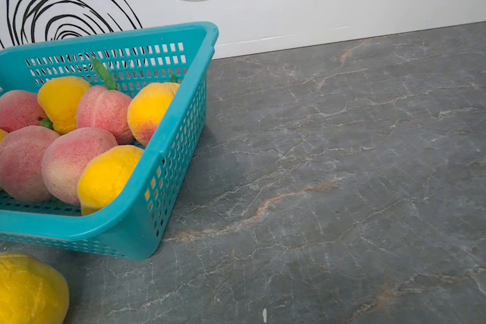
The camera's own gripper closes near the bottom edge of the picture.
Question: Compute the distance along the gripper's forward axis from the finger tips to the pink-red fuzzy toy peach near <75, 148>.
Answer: 0.181 meters

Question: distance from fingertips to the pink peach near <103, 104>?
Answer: 0.289 meters

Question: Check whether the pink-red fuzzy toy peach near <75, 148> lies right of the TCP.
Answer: no

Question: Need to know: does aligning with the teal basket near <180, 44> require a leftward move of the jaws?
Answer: yes

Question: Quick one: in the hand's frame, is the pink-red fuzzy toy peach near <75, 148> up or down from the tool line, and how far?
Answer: down by 0.020 meters

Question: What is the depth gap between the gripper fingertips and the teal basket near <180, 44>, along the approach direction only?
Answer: 0.295 meters

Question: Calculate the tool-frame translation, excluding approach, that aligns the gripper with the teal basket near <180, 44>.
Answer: left by 0.059 meters / up by 0.056 meters

